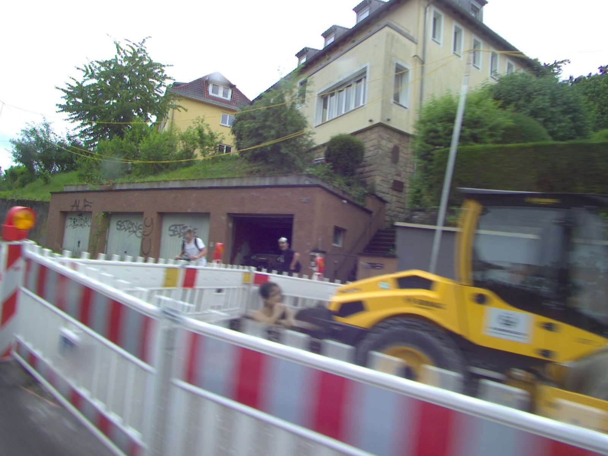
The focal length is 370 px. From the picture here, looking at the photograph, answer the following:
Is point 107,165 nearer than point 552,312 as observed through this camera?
No

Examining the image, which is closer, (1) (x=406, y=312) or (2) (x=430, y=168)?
(1) (x=406, y=312)

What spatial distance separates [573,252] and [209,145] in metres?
14.4

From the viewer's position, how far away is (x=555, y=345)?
391 cm

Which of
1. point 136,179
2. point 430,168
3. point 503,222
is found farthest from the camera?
point 136,179

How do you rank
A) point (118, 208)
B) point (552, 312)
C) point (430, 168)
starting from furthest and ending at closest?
point (118, 208) → point (430, 168) → point (552, 312)

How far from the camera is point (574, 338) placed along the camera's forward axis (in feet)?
12.7

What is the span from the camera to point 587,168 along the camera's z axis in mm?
7839

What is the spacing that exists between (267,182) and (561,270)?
8.30m

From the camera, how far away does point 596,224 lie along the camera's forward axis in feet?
12.7

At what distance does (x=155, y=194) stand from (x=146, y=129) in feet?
23.4

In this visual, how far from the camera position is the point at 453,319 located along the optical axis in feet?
14.0

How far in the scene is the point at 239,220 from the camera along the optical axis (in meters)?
12.0

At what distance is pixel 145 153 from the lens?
15.5 metres

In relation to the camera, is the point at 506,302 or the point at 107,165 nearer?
the point at 506,302

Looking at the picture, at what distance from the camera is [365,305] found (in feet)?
16.0

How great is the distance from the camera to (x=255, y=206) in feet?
35.1

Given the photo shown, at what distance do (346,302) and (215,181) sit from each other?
8.27m

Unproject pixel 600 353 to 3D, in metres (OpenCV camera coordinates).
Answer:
(3.13, 1.28, 4.02)

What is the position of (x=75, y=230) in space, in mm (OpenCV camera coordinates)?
(-9267, 110, 14887)

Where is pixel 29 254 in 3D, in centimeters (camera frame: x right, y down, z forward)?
(-237, 22, 316)

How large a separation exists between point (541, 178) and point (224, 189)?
804cm

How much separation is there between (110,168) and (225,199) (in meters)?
8.07
